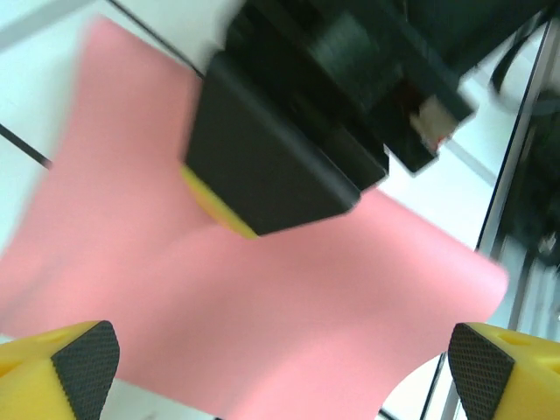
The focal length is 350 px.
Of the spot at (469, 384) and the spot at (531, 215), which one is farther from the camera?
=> the spot at (531, 215)
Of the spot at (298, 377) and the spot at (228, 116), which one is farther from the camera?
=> the spot at (298, 377)
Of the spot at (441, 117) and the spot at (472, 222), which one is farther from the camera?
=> the spot at (472, 222)
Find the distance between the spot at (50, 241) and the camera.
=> 15.5 cm
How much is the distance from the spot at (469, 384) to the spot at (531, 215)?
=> 24.0 cm
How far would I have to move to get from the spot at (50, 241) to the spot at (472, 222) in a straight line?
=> 26.5 cm
